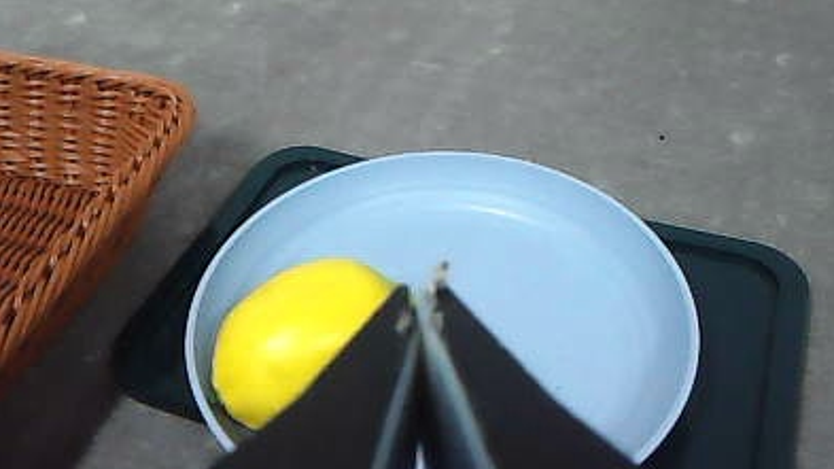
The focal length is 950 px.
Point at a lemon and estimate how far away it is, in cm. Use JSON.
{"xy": [287, 329], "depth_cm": 33.7}
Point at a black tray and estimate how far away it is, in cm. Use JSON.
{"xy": [731, 446], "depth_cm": 35.3}
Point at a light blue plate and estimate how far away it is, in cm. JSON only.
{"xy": [565, 276], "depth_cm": 41.7}
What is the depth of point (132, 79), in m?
0.456
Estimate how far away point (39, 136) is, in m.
0.481
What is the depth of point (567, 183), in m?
0.437
